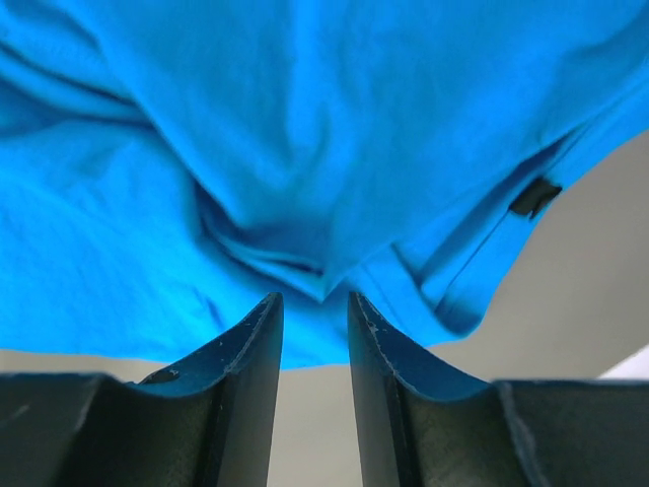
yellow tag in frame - N
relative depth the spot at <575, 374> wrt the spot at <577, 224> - 5.5 cm
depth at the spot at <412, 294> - 18.7 cm
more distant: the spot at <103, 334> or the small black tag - The spot at <103, 334>
